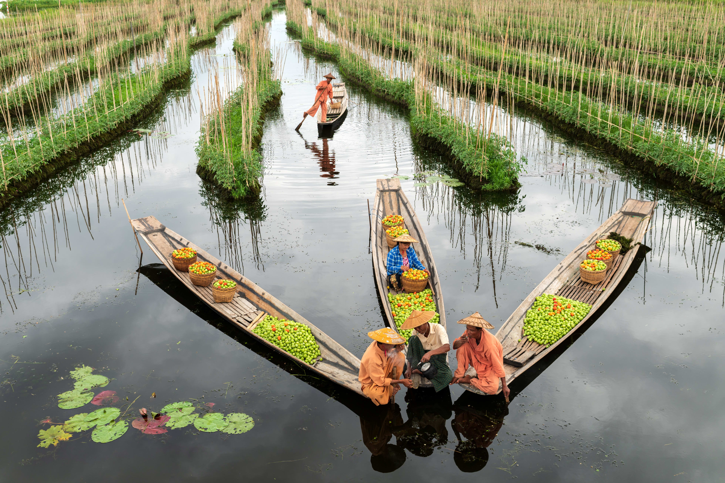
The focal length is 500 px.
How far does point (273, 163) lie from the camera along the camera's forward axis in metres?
14.2

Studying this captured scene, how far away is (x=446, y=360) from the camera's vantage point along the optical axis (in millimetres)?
5793

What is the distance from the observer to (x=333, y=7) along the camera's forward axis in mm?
37438

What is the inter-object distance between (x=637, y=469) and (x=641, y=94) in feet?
33.7

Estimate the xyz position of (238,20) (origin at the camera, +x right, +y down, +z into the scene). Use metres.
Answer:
(-8.23, -14.69, 33.62)

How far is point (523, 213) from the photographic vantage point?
35.8 feet

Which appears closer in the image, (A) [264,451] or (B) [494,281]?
(A) [264,451]

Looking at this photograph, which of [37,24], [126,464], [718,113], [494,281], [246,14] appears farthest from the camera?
[246,14]

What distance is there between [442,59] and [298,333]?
20.5 meters

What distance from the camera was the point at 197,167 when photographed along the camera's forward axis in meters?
13.5

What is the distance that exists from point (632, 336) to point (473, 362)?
2862 mm

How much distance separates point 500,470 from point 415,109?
12.8m

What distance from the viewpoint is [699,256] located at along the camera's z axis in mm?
8930

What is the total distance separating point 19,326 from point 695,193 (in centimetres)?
1297

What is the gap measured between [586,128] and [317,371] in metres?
12.2

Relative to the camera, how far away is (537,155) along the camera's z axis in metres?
14.0

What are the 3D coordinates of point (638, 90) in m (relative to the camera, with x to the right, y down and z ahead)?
(9.38, -5.12, 17.16)

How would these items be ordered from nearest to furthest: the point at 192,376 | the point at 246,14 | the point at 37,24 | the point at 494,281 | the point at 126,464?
the point at 126,464 < the point at 192,376 < the point at 494,281 < the point at 37,24 < the point at 246,14

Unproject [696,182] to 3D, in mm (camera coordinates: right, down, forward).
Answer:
(7253, -1280, 10969)

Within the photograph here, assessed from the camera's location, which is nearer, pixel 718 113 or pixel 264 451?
pixel 264 451

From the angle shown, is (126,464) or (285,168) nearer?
(126,464)

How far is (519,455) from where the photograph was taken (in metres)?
5.27

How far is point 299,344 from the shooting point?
6406mm
